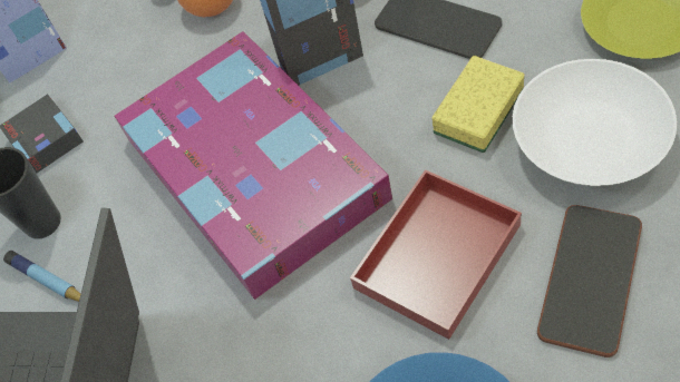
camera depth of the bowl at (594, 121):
97 cm.
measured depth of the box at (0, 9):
106 cm.
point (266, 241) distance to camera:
89 cm.
